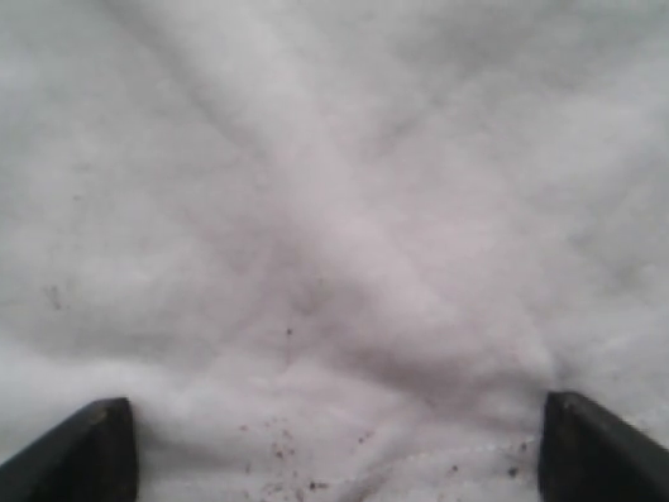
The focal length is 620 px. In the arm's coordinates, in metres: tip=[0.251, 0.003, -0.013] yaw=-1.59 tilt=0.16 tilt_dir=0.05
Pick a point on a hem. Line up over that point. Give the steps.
Hem: pixel (436, 473)
Where the gripper would land: (341, 441)
Offset right in the picture ~ 0.019 m
Offset up in the picture ~ -0.007 m
Picture right, in the arm's axes = (cos(yaw), sin(yaw)) = (cos(-1.59), sin(-1.59)) = (-0.019, -1.000)
Picture up, in the arm's axes = (-sin(yaw), cos(yaw)) = (1.000, -0.019)
Move = offset right * picture right + offset up * picture up = 0.019 * (-0.019, -1.000) + (-0.007) * (1.000, -0.019) = (-0.007, -0.019) m
Goal = tip + move = (0.251, 0.003) + (-0.007, -0.019) = (0.244, -0.016) m
Distance to move = sqrt((-0.007)**2 + (-0.019)**2) = 0.02025 m
Lined up before moving (within 0.02 m)? 0.02025 >= 0.02, so no
